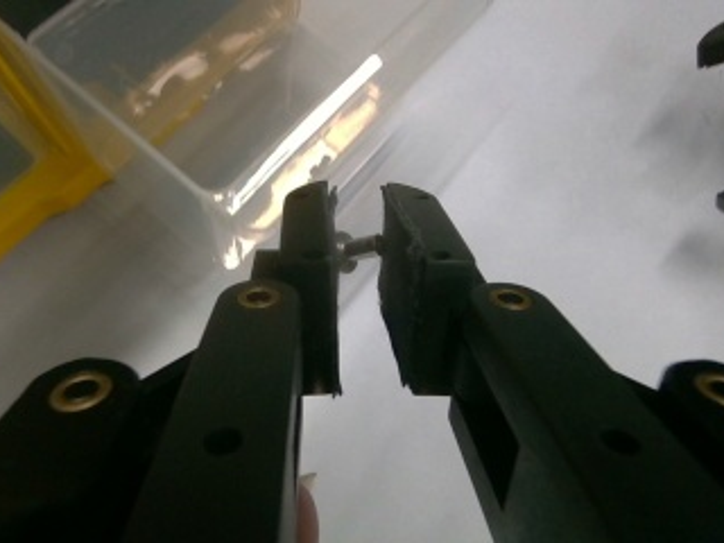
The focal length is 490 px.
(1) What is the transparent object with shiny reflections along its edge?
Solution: A clear plastic container
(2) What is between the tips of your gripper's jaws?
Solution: A small metal piece is between the jaw tips.
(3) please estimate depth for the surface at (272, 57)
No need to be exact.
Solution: 247 mm
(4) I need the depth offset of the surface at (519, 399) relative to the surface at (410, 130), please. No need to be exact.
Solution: -183 mm
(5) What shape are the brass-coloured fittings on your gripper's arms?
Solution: Round rings
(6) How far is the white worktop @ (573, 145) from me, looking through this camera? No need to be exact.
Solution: 263 mm
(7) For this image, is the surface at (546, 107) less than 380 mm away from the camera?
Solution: yes
